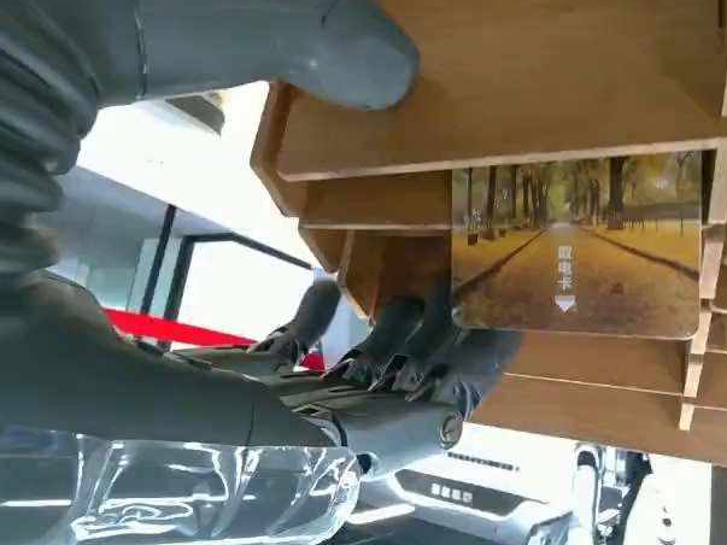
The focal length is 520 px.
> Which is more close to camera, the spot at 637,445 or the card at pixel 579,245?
The card at pixel 579,245
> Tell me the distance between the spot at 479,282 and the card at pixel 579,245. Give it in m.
0.026 m
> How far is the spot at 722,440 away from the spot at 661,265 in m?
0.101 m
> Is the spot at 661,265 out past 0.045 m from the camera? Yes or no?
Yes
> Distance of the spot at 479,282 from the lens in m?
0.130 m
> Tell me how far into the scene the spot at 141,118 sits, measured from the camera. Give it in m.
0.259 m
